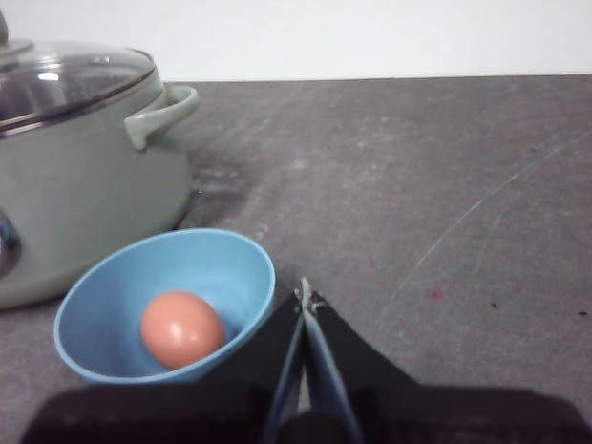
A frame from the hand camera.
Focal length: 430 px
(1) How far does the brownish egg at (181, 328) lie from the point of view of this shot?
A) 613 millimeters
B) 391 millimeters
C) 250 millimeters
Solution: C
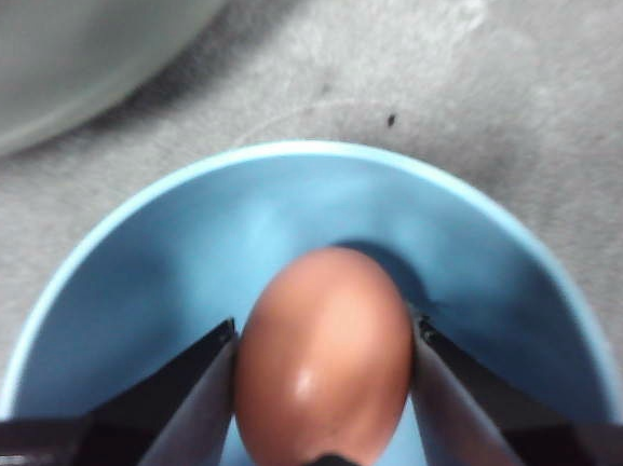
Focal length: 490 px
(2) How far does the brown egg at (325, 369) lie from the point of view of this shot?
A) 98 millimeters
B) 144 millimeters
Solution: A
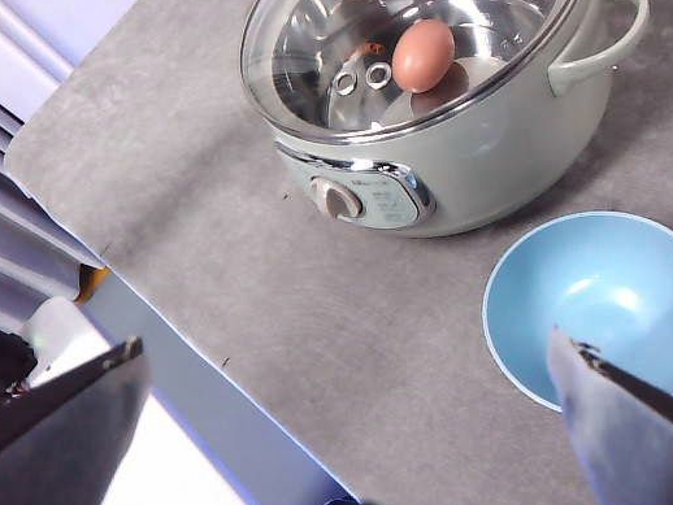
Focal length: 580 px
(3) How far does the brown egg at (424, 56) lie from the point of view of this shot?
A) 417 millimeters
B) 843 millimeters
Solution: A
